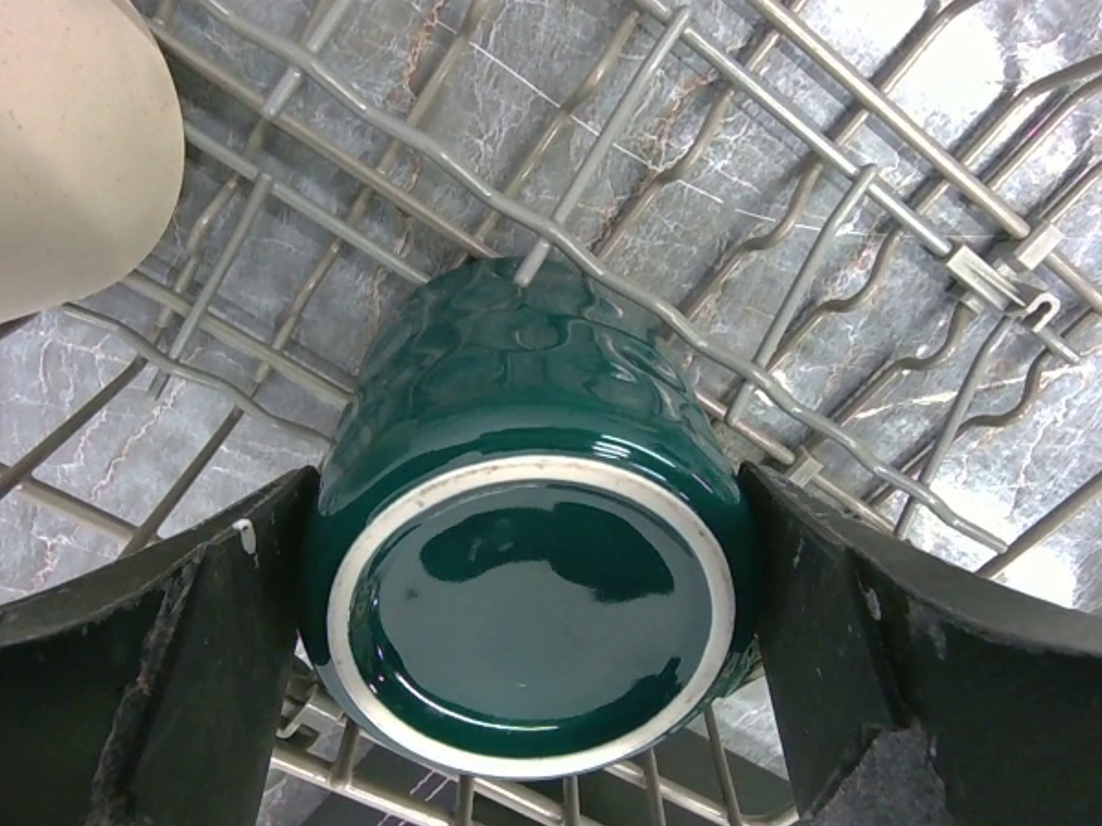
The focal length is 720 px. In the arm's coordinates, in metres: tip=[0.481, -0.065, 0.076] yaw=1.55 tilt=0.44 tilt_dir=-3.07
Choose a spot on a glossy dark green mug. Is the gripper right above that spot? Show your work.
Glossy dark green mug: pixel (530, 560)
Spot straight below the gripper: (530, 478)
Gap right in the picture: about 0.002 m
Gap up in the picture: about 0.003 m
Picture right, in the arm's axes = (cos(yaw), sin(yaw)) = (cos(1.55), sin(1.55)) = (0.021, 1.000)
Picture up, in the arm's axes = (-sin(yaw), cos(yaw)) = (-1.000, 0.021)
Move = gap right * picture right + gap up * picture up = 0.002 * (0.021, 1.000) + 0.003 * (-1.000, 0.021) = (-0.003, 0.002) m
Target = tip + move = (0.481, -0.065) + (-0.003, 0.002) = (0.478, -0.063) m
Distance to move = sqrt((-0.003)^2 + 0.002^2) = 0.004 m
Lined up (within 0.02 m)? 0.004 < 0.02, so yes
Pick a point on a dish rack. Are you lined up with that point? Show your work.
Dish rack: pixel (882, 304)
Spot straight below the gripper: (530, 478)
Gap right in the picture: about 0.094 m
Gap up in the picture: about 0.016 m
Picture right, in the arm's axes = (cos(yaw), sin(yaw)) = (cos(1.55), sin(1.55)) = (0.021, 1.000)
Picture up, in the arm's axes = (-sin(yaw), cos(yaw)) = (-1.000, 0.021)
Move = gap right * picture right + gap up * picture up = 0.094 * (0.021, 1.000) + 0.016 * (-1.000, 0.021) = (-0.014, 0.094) m
Target = tip + move = (0.481, -0.065) + (-0.014, 0.094) = (0.467, 0.029) m
Distance to move = sqrt((-0.014)^2 + 0.094^2) = 0.095 m
Lined up (within 0.02 m)? 0.095 >= 0.02, so no
